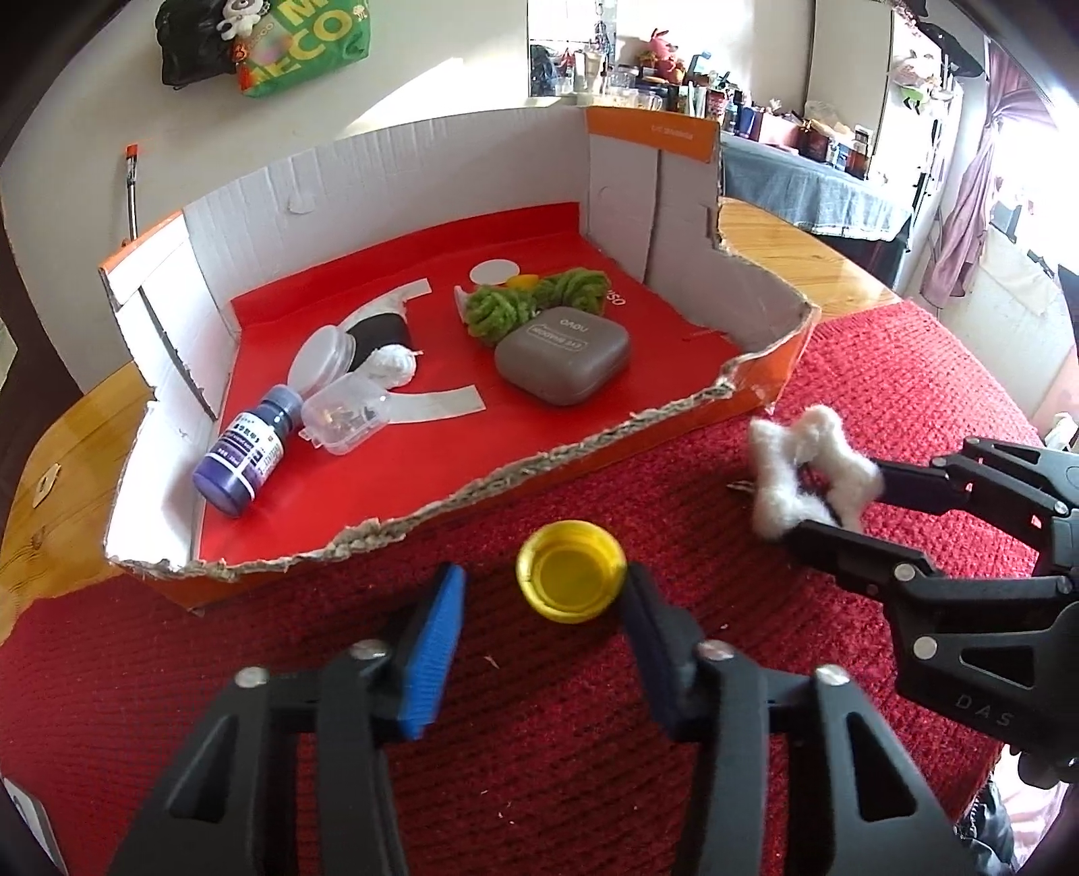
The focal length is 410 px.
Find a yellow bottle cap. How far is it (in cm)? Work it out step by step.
Location: (571, 564)
Edges: (533, 607), (608, 532)
Span in the image = √((608 − 533)² + (607 − 532)²) = 106 px
Physical span ≈ 3.0 cm
Depth = focal length × physical span / span in the image = 410 × 3.0 / 106 = 11.6 cm
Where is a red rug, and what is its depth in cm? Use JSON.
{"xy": [545, 767], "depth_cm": 9.3}
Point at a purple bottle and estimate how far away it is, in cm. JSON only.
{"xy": [230, 476], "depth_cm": 12.3}
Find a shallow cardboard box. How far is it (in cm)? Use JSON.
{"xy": [634, 178], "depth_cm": 20.2}
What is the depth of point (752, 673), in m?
0.065
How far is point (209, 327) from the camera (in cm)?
18.6
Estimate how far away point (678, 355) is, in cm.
18.2
